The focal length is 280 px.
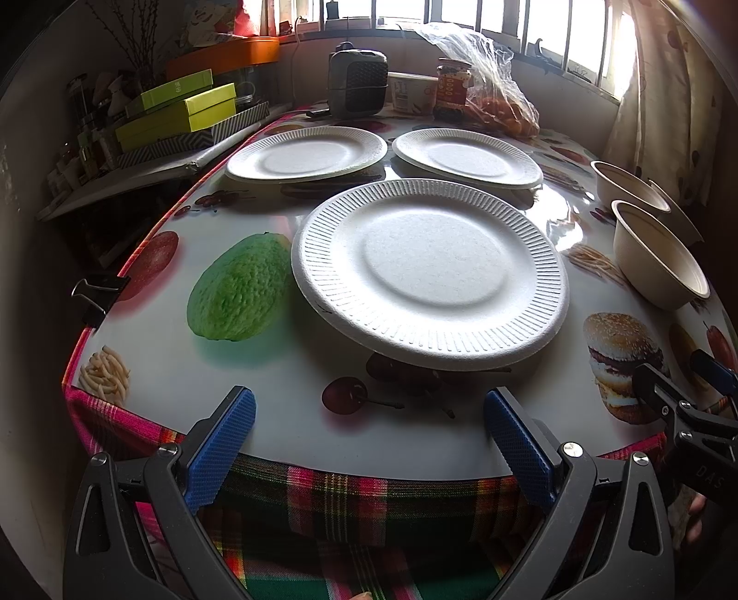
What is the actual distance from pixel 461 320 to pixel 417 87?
1.715ft

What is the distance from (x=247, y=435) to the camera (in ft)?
0.341

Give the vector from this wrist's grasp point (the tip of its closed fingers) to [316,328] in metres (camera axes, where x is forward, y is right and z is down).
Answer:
(0.009, -0.025, -0.025)

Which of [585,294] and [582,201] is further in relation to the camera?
[582,201]

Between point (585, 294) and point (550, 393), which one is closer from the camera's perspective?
point (550, 393)

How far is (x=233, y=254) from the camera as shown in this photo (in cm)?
17.7

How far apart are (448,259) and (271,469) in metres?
0.149

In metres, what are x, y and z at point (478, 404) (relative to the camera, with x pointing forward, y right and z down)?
(0.113, 0.048, 0.041)

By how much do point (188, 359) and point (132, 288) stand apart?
0.099 metres

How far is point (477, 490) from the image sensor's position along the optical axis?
0.298ft

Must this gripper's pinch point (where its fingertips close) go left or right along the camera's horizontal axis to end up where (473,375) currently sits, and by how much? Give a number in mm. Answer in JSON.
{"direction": "right", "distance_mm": 49}

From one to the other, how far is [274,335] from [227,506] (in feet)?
0.284

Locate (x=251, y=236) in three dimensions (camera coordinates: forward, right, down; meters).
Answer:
(0.189, -0.084, -0.053)

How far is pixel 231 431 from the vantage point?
0.288 ft

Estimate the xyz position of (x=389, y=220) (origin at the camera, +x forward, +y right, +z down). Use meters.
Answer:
(0.195, 0.015, -0.063)

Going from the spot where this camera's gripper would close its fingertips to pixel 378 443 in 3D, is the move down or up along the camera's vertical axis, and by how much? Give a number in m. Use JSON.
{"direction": "down", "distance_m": 0.019}

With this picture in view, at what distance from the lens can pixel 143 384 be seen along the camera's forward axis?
0.113 metres

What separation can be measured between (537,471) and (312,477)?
0.081 m

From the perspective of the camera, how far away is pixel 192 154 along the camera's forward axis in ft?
1.174

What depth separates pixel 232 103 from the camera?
1.389 feet

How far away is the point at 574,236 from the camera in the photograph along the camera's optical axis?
0.202m

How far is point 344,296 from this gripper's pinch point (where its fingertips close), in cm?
4.4

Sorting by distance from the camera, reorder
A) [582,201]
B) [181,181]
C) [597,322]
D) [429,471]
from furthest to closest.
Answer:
[181,181], [582,201], [597,322], [429,471]

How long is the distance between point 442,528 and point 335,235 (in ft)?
0.554

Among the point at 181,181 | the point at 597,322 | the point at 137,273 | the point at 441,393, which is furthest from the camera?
the point at 181,181

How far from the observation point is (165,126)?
34.5 centimetres

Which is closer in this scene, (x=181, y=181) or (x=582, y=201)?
(x=582, y=201)
